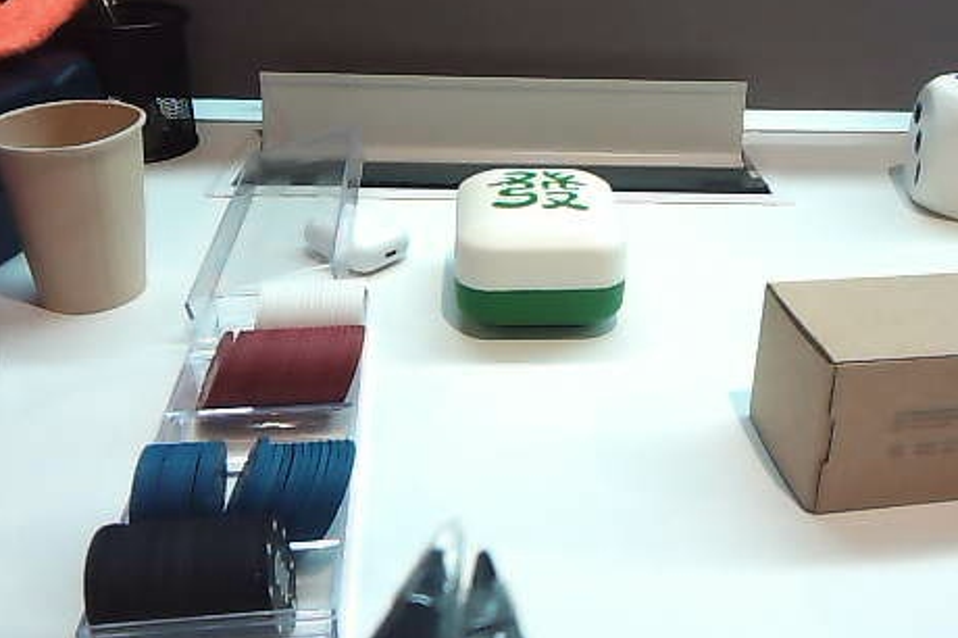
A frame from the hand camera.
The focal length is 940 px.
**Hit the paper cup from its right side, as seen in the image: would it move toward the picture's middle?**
No

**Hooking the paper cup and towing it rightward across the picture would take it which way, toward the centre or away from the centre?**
Toward the centre

